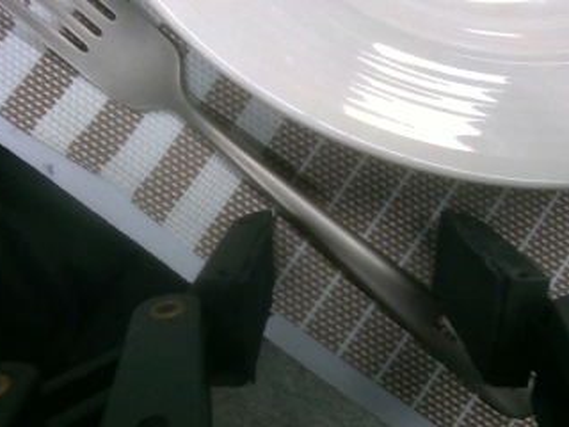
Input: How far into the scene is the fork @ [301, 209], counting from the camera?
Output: 4.2 inches.
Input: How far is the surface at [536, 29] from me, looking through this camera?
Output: 3.6 inches.
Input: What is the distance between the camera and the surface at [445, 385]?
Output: 4.1 inches.
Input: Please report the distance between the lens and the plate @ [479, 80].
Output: 3.2 inches.
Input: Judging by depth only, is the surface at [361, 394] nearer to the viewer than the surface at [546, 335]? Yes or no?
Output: No.
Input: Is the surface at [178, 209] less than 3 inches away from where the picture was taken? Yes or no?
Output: No.
